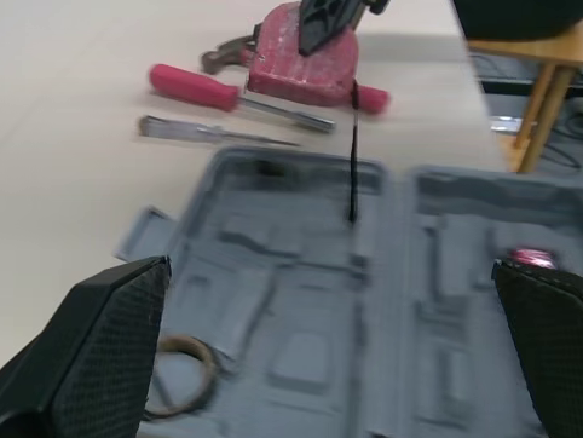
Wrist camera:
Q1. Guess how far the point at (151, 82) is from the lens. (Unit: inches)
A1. 16.1 inches.

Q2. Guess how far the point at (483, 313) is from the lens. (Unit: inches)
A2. 9.4 inches.

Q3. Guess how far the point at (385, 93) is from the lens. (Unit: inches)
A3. 15.4 inches.

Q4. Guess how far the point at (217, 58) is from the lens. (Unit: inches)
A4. 17.2 inches.

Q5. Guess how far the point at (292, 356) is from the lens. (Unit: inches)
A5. 8.8 inches.

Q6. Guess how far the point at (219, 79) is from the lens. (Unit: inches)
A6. 17.1 inches.

